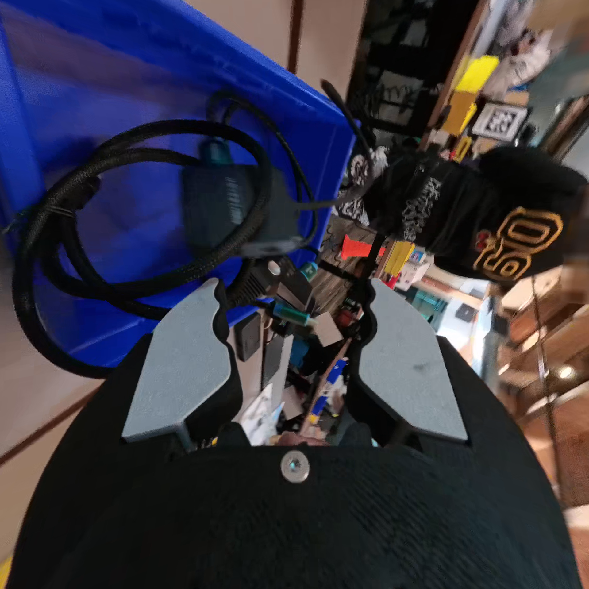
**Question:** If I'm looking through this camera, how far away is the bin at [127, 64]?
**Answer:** 17.2 cm

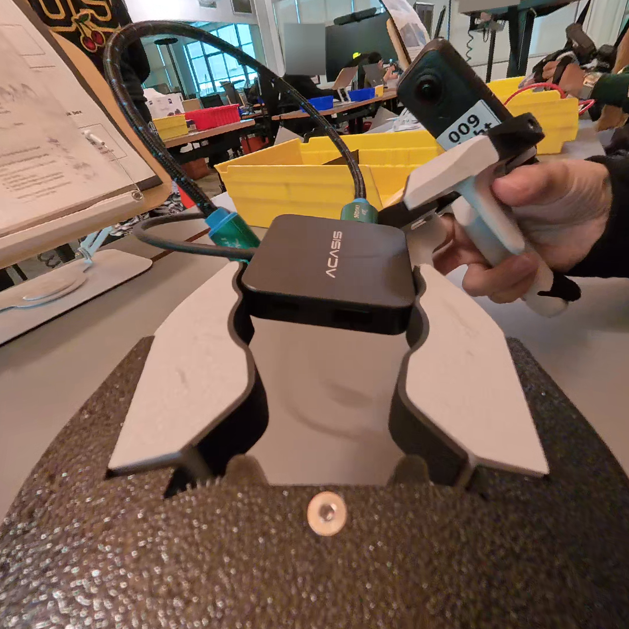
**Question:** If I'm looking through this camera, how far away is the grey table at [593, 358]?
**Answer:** 21.6 cm

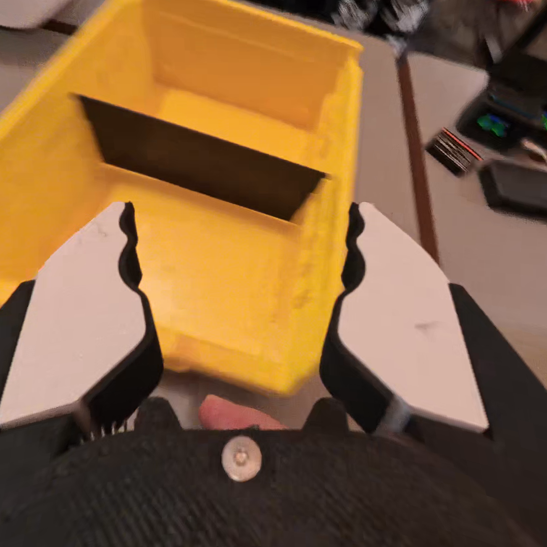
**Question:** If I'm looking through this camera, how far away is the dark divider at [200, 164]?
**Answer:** 26.5 cm

